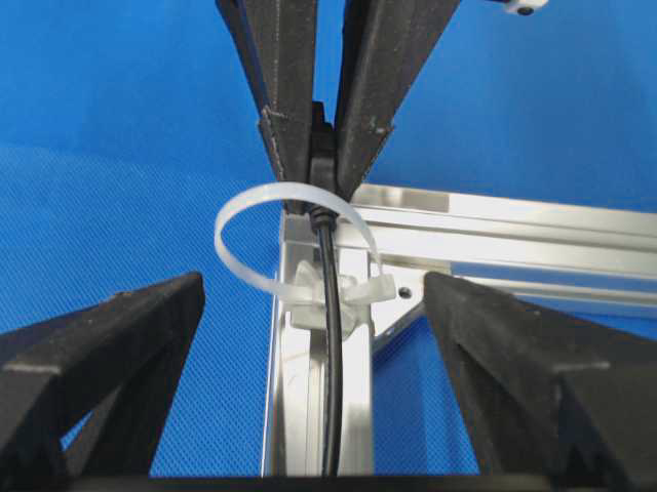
the spot at pixel <465, 198> distance from viewpoint ... 23.6 centimetres
farther object (the spot at pixel <58, 238> | the spot at pixel <81, 469>) ... the spot at pixel <58, 238>
distance to the spot at pixel <232, 65> minus distance to the spot at pixel <603, 237> ... 7.2 centimetres
3D dist the spot at pixel <230, 462> to the spot at pixel <58, 238> ... 10.4 centimetres
